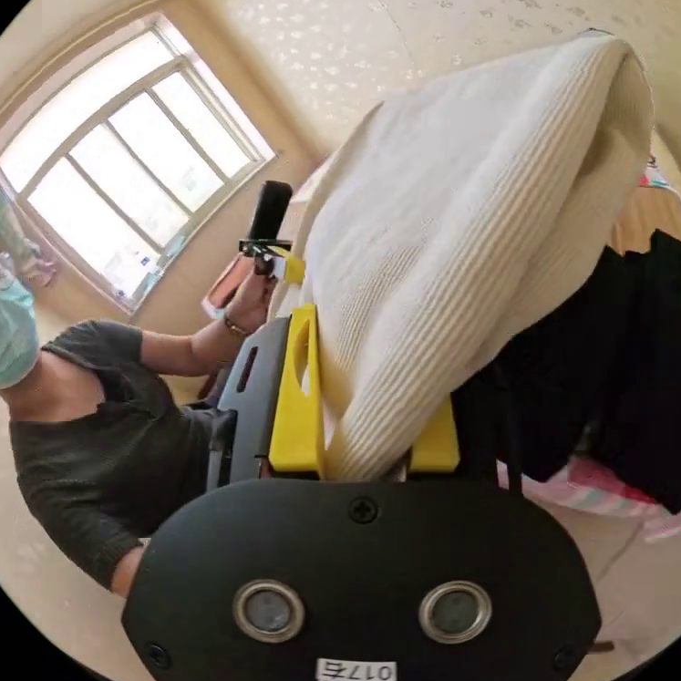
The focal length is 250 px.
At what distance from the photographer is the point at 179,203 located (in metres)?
1.852

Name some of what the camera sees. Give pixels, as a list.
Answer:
- window (127, 166)
- pants (474, 223)

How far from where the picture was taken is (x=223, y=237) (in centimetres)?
210.6

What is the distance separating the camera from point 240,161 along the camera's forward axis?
2.096 meters

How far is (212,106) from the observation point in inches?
64.63

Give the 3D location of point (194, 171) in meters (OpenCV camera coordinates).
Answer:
(-1.414, -1.518, 1.843)

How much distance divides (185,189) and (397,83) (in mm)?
1993

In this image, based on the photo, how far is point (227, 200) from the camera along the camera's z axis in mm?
2010

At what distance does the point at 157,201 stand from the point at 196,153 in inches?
23.29

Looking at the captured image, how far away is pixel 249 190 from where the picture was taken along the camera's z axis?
6.865 ft

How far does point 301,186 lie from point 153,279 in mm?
1714

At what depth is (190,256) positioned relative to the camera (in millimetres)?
1970

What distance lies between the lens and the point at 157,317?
6.278 feet

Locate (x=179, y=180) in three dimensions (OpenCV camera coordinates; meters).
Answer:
(-1.521, -1.401, 1.779)

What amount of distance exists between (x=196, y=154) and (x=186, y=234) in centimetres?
79.5
